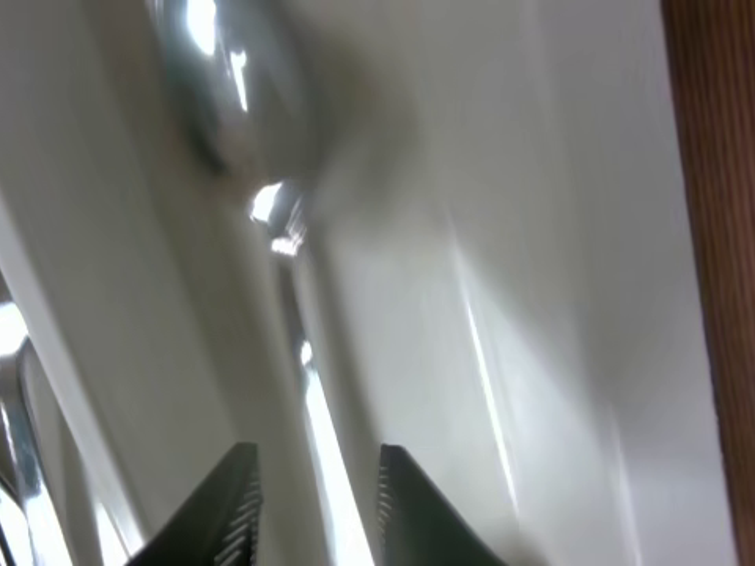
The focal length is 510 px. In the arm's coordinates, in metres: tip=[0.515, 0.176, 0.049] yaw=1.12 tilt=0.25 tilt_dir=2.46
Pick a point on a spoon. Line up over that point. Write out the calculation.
Spoon: pixel (243, 85)
Where the gripper would land: (302, 369)
Error right in the image ≈ -0.016 m
Error up in the image ≈ 0.077 m
Image right, in the arm's axes = (cos(yaw), sin(yaw)) = (cos(1.12), sin(1.12)) = (0.436, 0.900)
Image up, in the arm's axes = (-sin(yaw), cos(yaw)) = (-0.900, 0.436)
Move = error right · image right + error up · image up = -0.016 · (0.436, 0.900) + 0.077 · (-0.900, 0.436) = (-0.076, 0.019) m
Goal = tip + move = (0.515, 0.176) + (-0.076, 0.019) = (0.439, 0.195) m
Distance to move = √((-0.076)² + 0.019²) = 0.078 m
Lined up before moving (within 0.02 m)? 0.078 ≥ 0.02, so no
